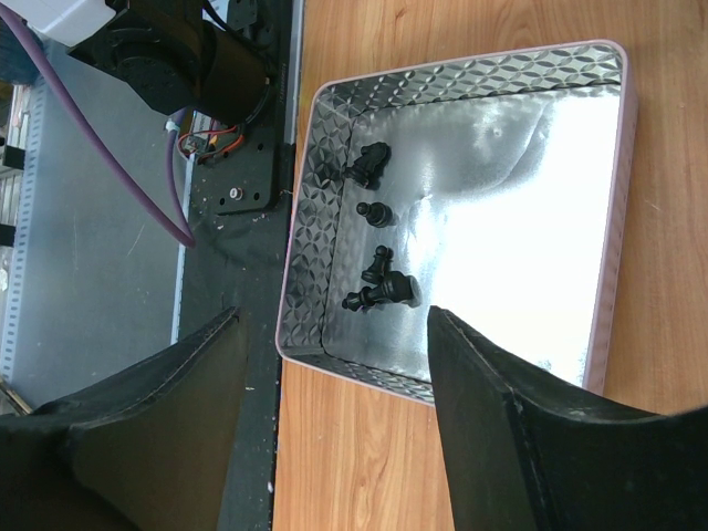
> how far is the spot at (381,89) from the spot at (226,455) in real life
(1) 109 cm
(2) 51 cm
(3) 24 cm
3
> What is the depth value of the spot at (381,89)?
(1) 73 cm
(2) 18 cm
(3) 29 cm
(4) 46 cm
3
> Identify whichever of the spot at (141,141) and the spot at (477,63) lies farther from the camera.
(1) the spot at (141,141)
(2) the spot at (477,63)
1
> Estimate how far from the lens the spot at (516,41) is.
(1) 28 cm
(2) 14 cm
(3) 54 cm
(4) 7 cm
1
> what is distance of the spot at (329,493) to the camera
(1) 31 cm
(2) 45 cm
1
